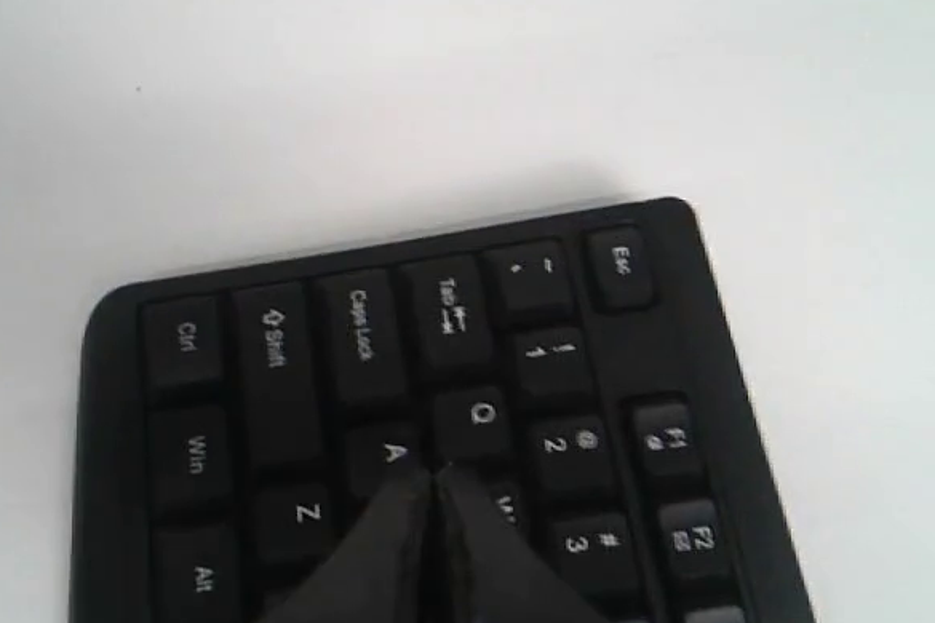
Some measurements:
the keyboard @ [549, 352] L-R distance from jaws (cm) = right: 2.5
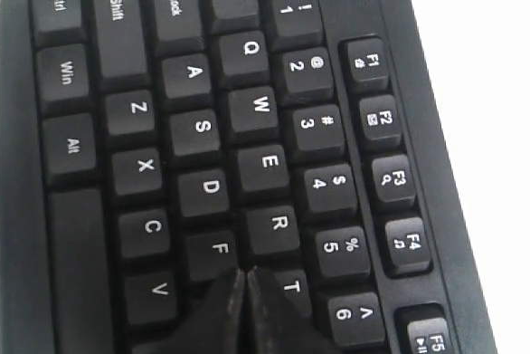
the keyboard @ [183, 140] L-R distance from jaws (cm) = left: 1.9
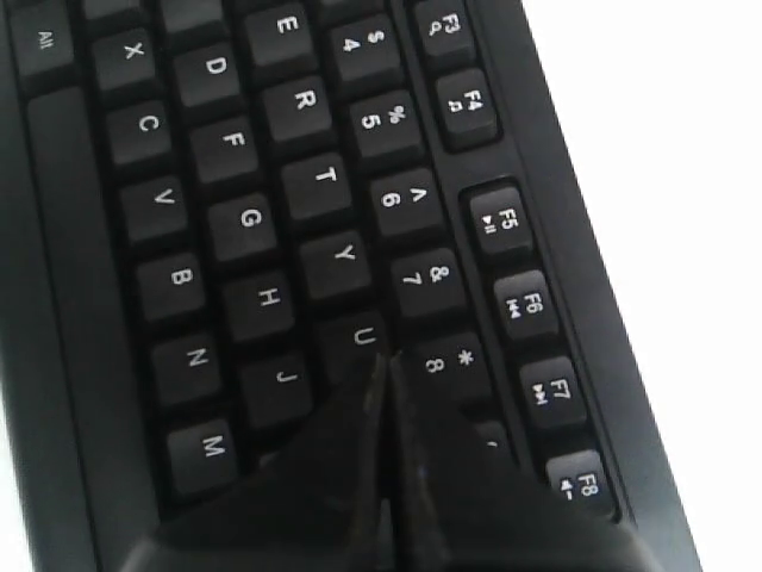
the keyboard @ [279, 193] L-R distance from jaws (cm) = left: 2.5
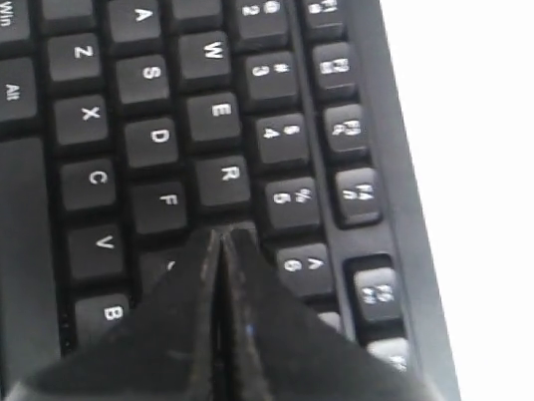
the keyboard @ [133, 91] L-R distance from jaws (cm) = left: 2.5
